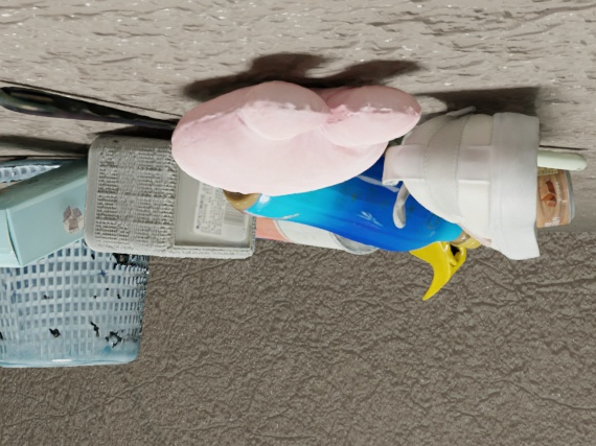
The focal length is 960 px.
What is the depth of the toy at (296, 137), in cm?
51.6
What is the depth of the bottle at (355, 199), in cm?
67.5
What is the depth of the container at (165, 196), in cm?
70.3
